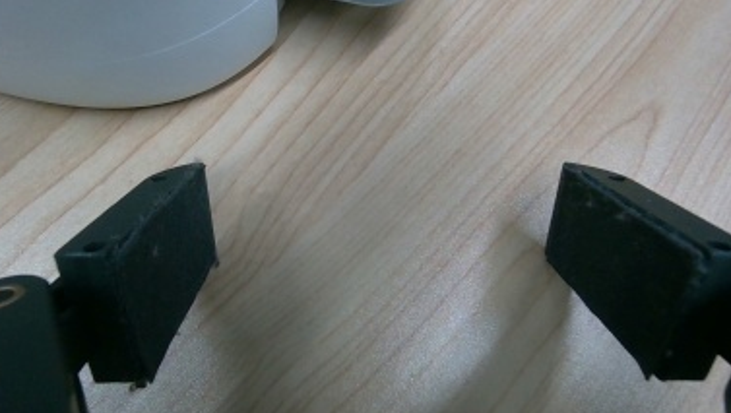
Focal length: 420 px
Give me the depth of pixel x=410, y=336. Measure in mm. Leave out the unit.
95

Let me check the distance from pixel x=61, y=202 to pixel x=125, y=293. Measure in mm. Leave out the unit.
63

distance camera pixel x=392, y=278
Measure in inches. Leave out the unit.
3.9

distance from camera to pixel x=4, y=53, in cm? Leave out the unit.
9.3

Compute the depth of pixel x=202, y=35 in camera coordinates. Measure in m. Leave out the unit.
0.098

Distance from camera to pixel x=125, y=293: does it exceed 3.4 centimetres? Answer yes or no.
Yes

